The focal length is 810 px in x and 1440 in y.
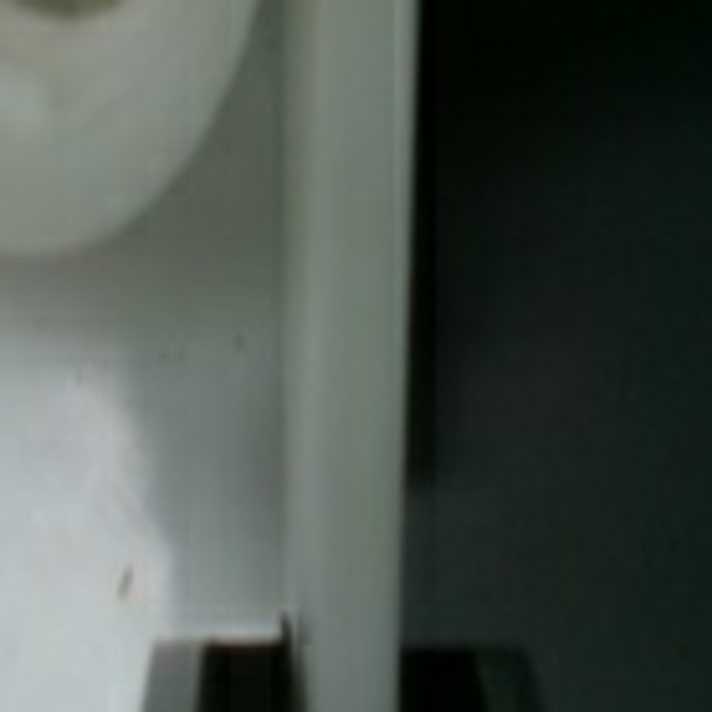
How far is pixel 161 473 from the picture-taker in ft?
0.363

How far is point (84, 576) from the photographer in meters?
0.113

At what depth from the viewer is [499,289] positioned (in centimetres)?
11.0

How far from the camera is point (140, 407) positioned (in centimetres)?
10.8

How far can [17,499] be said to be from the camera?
0.108 m

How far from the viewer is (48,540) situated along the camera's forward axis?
0.363 ft

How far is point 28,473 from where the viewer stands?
108 mm

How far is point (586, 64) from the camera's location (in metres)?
0.105

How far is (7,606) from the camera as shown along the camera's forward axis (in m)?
0.112
